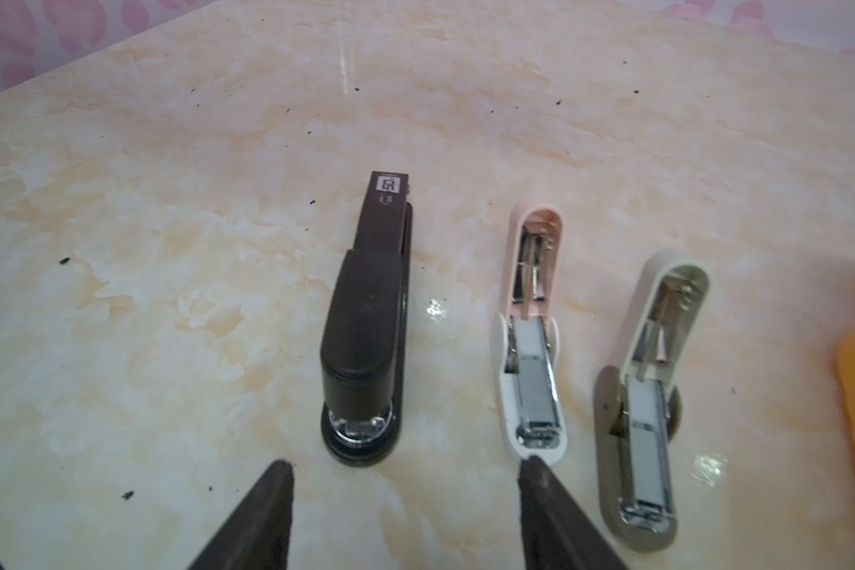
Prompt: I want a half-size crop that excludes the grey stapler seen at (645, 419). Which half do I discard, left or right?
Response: Right

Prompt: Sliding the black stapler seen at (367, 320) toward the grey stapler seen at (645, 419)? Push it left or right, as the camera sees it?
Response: Right

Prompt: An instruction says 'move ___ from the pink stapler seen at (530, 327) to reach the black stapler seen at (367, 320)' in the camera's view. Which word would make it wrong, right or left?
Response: Right

